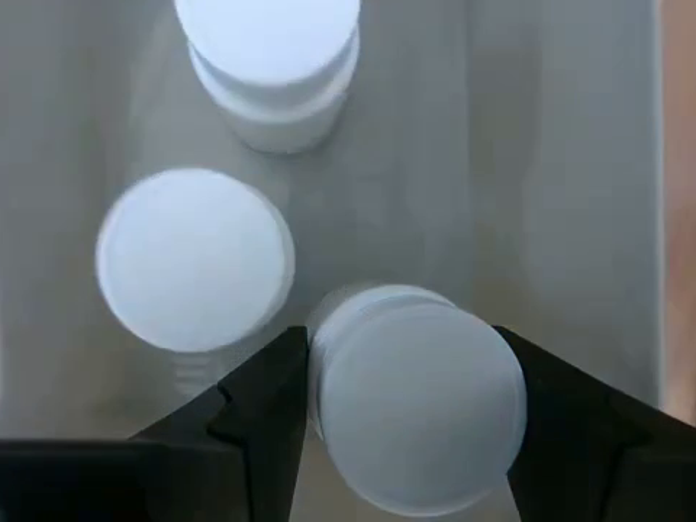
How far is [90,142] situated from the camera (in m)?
0.150

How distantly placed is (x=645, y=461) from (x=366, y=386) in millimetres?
41

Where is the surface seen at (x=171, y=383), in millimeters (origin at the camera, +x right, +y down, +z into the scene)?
(-56, 39, 147)

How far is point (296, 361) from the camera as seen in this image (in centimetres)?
8.7

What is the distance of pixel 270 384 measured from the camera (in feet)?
0.247

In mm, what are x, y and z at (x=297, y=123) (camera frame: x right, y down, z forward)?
(-12, -33, 114)

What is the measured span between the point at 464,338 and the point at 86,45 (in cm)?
15.0

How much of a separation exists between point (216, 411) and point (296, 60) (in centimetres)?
6.4

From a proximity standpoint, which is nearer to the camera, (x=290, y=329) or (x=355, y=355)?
(x=355, y=355)

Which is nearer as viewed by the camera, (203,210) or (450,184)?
(203,210)

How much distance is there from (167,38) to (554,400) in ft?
0.517

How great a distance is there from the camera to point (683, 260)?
0.180 m

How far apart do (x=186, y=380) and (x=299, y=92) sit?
9.9cm

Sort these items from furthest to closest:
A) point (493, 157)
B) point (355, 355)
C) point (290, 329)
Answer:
point (493, 157)
point (290, 329)
point (355, 355)

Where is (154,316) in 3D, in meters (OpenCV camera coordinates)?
(-0.037, 0.011, 0.088)

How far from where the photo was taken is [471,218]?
16.5 centimetres

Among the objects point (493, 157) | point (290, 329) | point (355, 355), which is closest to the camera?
point (355, 355)

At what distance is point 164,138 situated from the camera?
0.513 ft

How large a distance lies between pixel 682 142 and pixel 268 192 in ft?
0.513

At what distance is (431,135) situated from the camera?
0.166 meters

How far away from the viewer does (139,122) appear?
156 mm

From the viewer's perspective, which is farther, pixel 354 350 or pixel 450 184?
pixel 450 184

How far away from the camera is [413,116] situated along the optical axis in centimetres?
16.5
